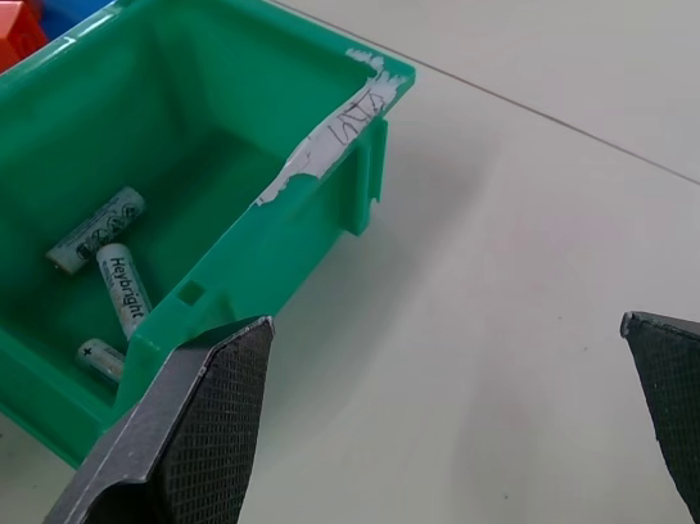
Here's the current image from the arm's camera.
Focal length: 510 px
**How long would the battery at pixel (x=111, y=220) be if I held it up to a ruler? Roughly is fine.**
Around 5 cm long.

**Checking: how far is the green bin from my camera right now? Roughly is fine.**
It's about 23 cm away.

